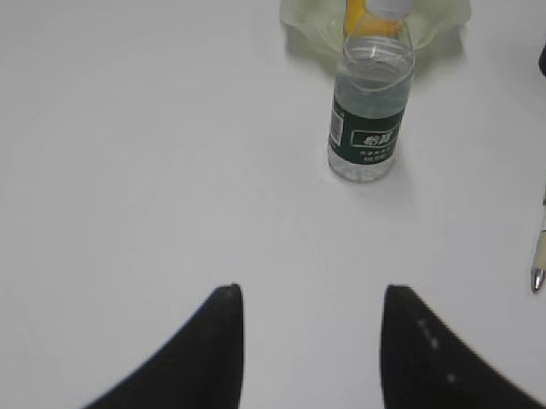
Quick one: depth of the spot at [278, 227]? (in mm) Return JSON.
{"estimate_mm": 421}
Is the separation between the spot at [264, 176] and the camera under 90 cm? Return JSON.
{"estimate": true}
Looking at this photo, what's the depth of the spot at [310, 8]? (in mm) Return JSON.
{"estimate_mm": 602}
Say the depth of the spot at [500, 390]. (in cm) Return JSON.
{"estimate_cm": 7.7}
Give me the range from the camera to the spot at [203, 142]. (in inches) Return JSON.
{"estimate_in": 19.0}
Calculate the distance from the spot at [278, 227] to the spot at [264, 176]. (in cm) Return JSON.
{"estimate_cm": 5.5}
